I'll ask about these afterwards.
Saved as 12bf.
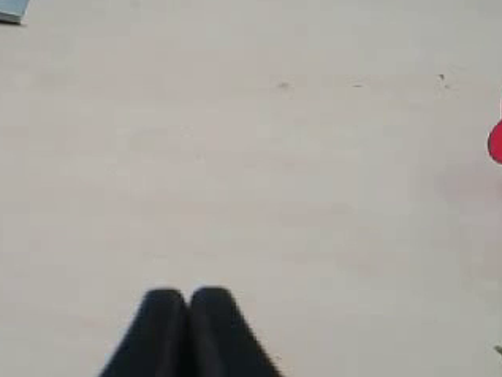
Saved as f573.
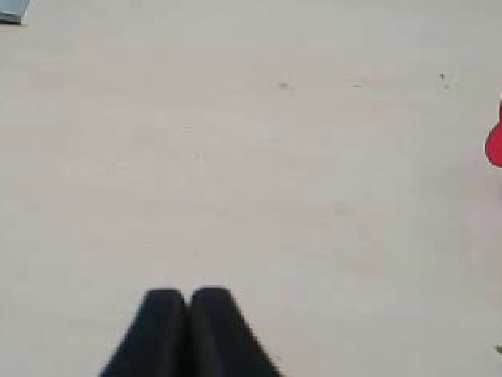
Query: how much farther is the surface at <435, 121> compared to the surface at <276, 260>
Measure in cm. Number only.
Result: 11.0
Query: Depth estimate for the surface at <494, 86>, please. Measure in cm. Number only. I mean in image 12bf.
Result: 52.6
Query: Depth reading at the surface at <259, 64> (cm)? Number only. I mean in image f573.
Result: 52.9
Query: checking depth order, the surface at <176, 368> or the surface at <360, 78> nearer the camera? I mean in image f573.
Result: surface at <176, 368>
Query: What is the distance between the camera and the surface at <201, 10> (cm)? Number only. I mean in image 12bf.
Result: 59.3
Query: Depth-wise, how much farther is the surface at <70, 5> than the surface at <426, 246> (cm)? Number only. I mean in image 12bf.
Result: 19.3
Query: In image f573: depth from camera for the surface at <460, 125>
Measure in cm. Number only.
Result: 48.4
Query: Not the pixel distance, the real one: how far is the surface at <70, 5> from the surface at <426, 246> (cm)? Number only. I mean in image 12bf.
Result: 34.0
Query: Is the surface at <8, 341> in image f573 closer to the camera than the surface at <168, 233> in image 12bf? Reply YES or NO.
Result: YES
